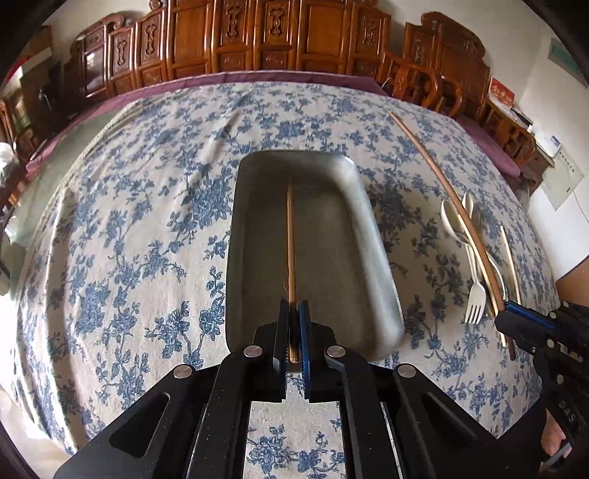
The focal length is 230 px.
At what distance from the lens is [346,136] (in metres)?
0.353

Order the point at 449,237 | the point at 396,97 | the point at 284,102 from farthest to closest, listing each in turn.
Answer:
the point at 396,97, the point at 284,102, the point at 449,237

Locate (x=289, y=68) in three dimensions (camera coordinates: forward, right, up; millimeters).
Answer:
(902, -24, 954)

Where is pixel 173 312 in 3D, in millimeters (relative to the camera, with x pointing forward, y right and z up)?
(185, -112, -58)

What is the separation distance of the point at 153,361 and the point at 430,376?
0.867 feet

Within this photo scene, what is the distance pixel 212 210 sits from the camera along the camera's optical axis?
9.72 inches

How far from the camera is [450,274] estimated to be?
0.755ft

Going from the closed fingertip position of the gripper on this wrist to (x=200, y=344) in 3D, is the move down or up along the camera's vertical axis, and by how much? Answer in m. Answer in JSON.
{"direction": "down", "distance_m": 0.047}

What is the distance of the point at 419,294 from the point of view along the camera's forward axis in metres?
0.214

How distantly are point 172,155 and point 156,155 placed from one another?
3.3cm

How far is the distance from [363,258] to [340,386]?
172mm

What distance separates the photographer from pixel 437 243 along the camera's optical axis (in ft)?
0.828

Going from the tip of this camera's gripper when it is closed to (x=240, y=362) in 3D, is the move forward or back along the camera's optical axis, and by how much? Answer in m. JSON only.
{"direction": "back", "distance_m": 0.057}

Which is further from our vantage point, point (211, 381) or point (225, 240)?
point (225, 240)

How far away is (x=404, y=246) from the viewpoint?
0.244 metres

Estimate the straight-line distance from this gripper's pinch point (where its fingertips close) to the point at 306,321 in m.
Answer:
0.032

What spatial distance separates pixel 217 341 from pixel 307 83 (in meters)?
0.630

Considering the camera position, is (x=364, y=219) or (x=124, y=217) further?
(x=124, y=217)

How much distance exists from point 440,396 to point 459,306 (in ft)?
0.713

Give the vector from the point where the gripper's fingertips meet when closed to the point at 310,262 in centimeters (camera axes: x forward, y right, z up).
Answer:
(9.3, 1.6, 2.4)

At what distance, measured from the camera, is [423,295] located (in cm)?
21.4

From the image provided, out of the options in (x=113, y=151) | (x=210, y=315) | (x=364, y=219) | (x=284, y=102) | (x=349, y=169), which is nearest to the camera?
(x=210, y=315)

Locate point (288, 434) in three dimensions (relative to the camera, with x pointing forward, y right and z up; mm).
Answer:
(141, -4, -150)

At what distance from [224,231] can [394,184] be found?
24.3 cm

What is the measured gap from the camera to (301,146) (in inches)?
12.73

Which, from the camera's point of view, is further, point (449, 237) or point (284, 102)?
point (284, 102)

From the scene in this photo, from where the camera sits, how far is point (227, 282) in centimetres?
14.9
